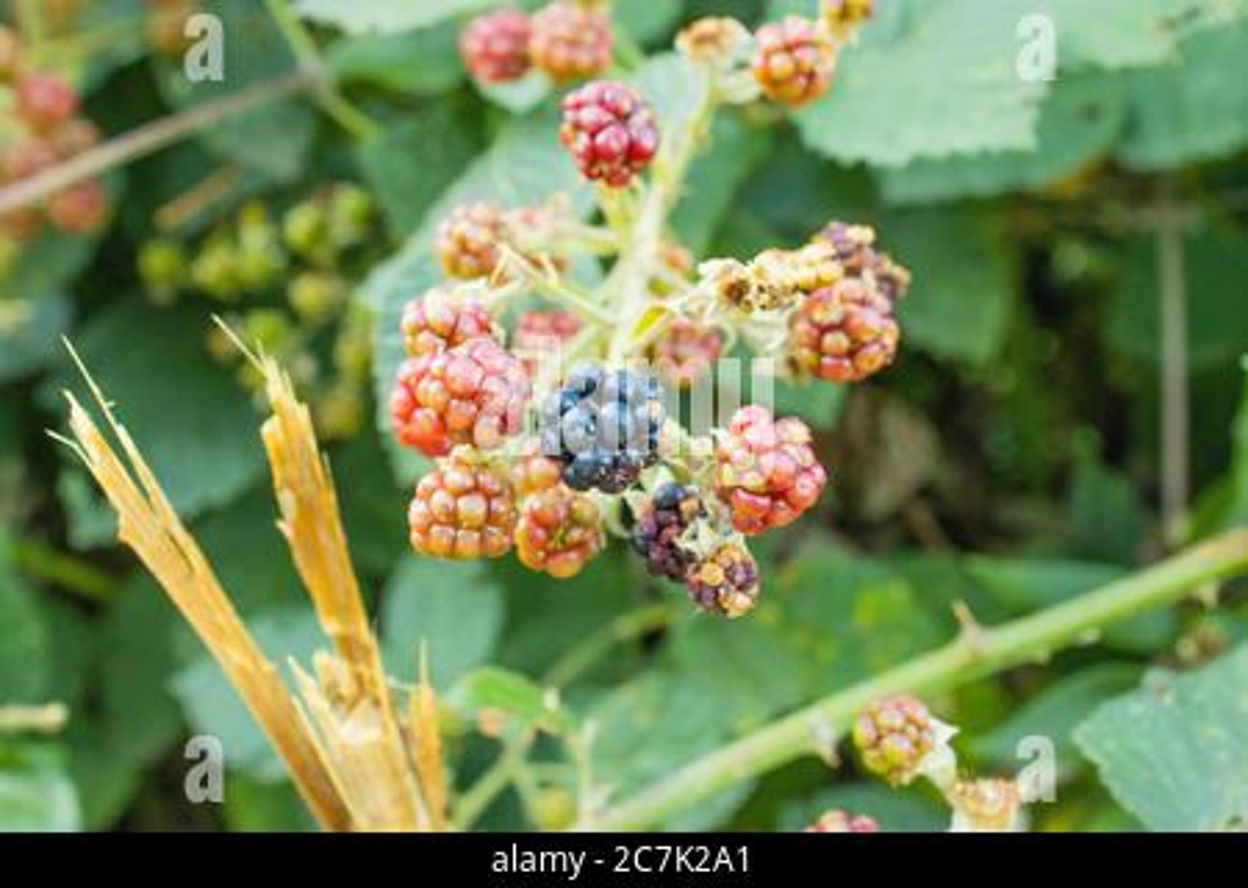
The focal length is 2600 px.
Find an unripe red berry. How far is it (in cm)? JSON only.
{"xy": [458, 398], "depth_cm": 35.7}
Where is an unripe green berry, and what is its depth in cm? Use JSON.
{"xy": [894, 739], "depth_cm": 38.8}
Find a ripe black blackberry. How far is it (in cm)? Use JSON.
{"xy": [603, 428], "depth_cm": 35.4}
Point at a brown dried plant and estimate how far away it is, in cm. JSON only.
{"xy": [339, 681], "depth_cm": 41.7}
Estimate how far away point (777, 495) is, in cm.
35.7
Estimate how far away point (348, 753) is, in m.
0.417
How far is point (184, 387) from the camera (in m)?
0.615
